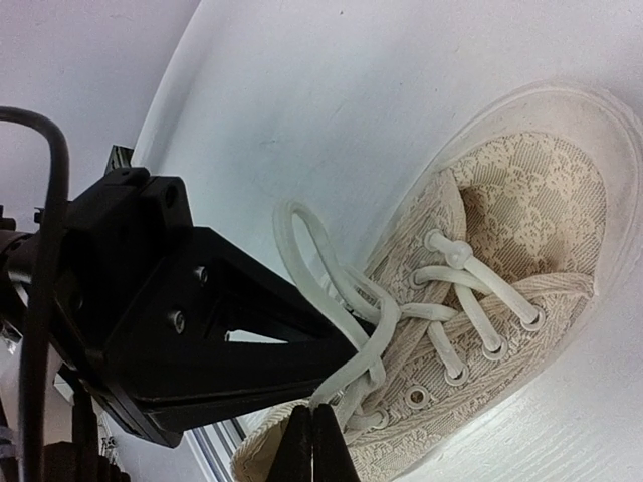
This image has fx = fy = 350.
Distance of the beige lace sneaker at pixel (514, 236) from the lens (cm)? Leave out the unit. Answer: 11.6
